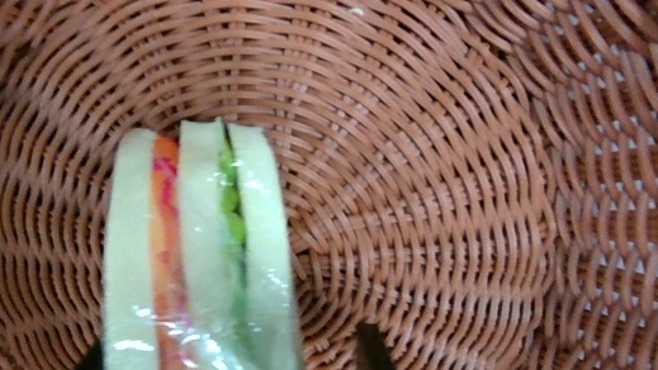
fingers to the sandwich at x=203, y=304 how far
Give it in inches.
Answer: That's about 1.7 in.
